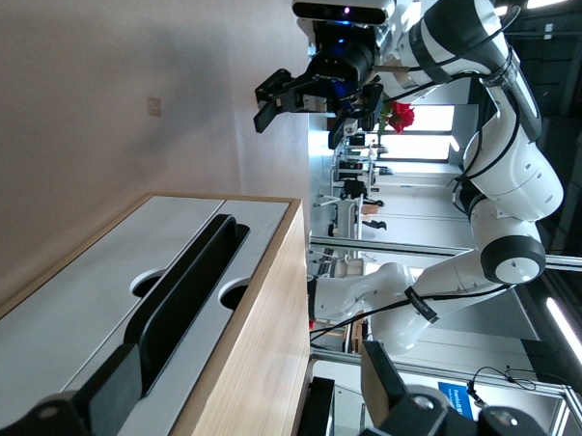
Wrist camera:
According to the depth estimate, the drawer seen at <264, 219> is 0.407 m from the camera.
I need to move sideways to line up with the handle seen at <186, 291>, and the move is 0.057 m left.
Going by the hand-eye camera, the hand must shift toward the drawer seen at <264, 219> up.
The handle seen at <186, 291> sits 0.280 m from the camera.
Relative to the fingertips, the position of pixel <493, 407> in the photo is lower.
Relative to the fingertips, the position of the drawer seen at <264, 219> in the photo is higher.
